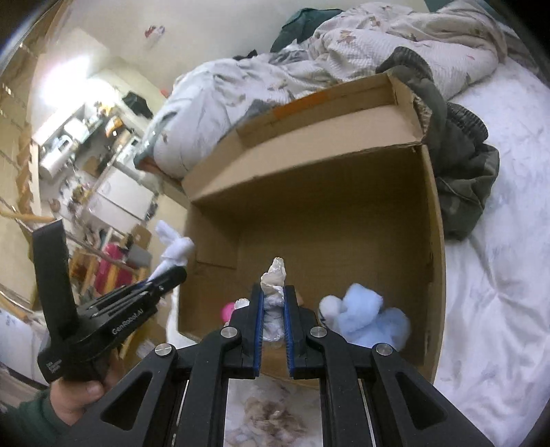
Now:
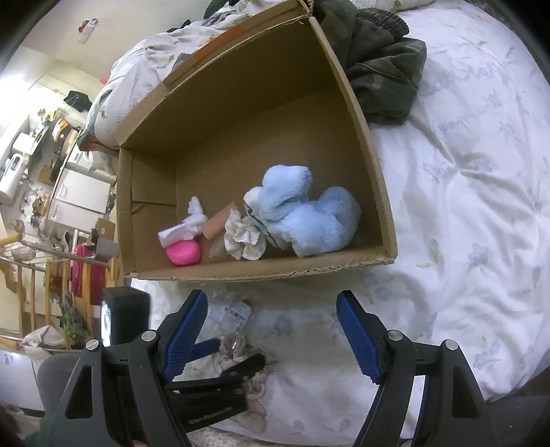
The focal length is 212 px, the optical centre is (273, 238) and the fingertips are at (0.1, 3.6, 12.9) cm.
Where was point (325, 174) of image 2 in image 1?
[389, 290]
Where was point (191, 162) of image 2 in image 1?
[258, 233]
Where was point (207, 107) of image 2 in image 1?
[292, 194]
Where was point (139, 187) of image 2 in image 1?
[204, 248]
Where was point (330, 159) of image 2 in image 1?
[396, 276]
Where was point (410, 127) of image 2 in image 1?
[468, 246]
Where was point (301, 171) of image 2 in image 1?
[378, 302]
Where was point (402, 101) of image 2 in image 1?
[469, 223]
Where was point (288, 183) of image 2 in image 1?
[366, 313]
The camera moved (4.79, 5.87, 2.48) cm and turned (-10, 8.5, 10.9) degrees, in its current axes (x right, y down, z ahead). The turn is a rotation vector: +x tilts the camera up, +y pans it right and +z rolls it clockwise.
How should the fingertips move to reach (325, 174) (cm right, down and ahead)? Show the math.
In image 1: (389, 290)
Lens distortion: too large to triangulate
Depth ≈ 19.5 cm
Right of the camera ≈ 5.1 cm
Down from the camera ≈ -6.2 cm
From the fingertips = (right, down, depth) - fingertips = (5.1, -6.2, 19.5) - (0.1, 3.6, 12.9) = (5.0, -9.8, 6.6) cm
Would closing now pinch that exact spot? no
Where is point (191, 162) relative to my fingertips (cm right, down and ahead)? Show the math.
In image 1: (258, 233)
Lens distortion: too large to triangulate
Depth ≈ 28.9 cm
Right of the camera ≈ -12.4 cm
Down from the camera ≈ -11.5 cm
From the fingertips = (right, down, depth) - fingertips = (-12.4, -11.5, 28.9) - (0.1, 3.6, 12.9) = (-12.5, -15.1, 16.0) cm
Would closing now pinch that exact spot? no
